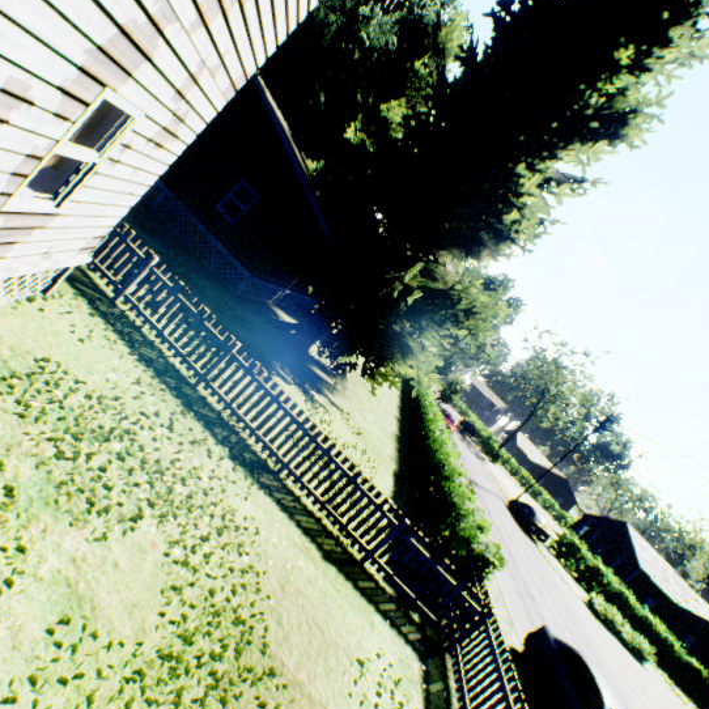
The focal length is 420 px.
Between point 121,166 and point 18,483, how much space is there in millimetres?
3966

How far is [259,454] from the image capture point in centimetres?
877

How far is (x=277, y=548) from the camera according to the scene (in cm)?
687

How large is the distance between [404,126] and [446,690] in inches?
656

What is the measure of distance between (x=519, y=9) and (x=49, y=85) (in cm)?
1862

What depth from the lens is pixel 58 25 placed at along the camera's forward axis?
9.81 feet

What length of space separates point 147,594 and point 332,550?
419 cm

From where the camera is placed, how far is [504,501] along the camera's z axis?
35659 mm

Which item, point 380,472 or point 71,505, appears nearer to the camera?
point 71,505

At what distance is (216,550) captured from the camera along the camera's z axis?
19.1 ft

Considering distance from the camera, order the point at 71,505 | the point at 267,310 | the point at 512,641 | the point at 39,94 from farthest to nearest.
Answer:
the point at 267,310 > the point at 512,641 > the point at 71,505 > the point at 39,94

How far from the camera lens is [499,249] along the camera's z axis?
1616 centimetres

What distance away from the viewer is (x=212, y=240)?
56.8ft

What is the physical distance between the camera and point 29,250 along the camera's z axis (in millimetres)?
5353

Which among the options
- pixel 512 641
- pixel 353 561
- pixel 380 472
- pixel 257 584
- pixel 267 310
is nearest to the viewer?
pixel 257 584

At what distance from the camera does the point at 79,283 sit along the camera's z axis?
8402 mm

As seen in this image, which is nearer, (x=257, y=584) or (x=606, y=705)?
(x=257, y=584)

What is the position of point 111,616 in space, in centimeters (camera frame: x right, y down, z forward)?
(-232, 252, 411)

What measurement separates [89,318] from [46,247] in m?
2.30

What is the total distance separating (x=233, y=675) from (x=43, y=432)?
3.47 m

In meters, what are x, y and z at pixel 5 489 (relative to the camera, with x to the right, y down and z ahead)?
(-3.44, 1.34, 4.26)

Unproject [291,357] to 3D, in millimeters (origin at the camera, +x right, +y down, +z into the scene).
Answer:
(-2493, 127, 16724)

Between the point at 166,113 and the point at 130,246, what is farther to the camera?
the point at 130,246
